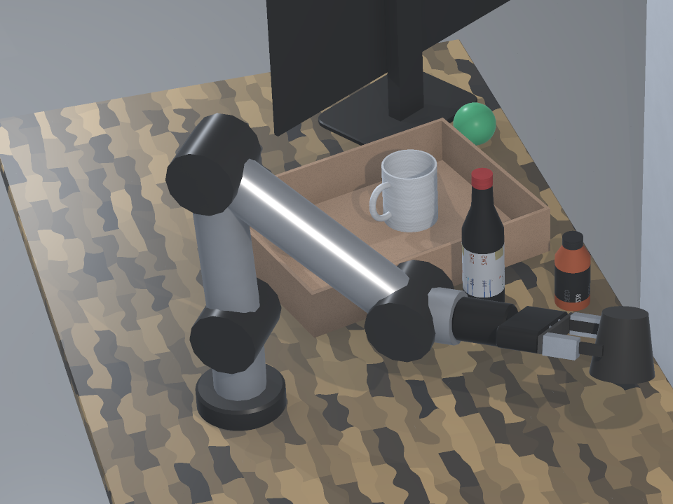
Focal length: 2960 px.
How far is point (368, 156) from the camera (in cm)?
449.5
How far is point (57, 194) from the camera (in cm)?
454.3
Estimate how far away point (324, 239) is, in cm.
386.4
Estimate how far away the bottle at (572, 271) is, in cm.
422.9
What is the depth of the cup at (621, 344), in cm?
392.1
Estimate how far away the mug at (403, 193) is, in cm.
449.5
